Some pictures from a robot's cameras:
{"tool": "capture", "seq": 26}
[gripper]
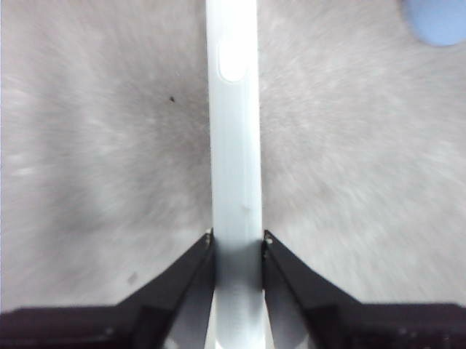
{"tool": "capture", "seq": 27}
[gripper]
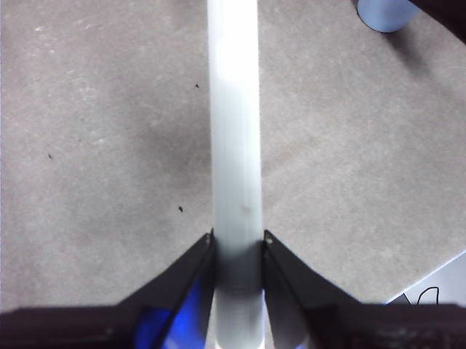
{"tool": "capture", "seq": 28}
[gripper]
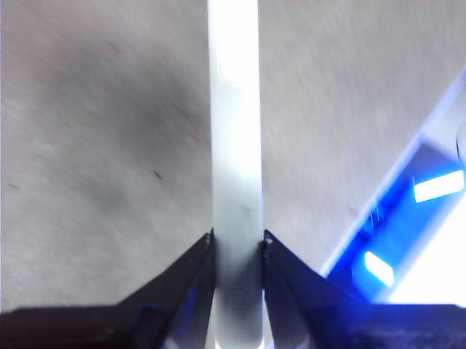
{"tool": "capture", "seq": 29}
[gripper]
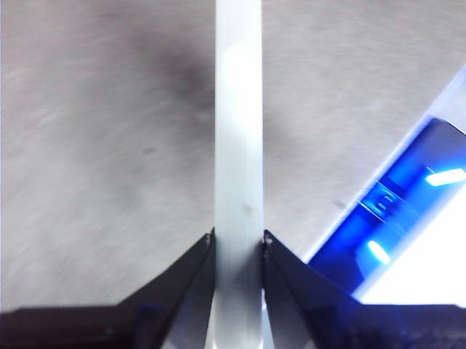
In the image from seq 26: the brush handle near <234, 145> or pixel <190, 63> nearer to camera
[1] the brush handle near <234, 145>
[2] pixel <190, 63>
1
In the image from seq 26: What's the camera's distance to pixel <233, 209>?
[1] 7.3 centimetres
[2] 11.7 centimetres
2
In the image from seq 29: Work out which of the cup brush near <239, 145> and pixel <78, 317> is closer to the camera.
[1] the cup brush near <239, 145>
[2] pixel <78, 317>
2
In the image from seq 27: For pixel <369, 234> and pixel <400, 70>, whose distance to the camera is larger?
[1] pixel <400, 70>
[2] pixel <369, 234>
1
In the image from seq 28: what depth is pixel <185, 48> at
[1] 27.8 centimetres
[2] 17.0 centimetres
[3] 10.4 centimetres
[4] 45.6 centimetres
1
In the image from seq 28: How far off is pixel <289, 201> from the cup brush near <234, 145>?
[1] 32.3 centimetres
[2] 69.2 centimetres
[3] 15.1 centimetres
3
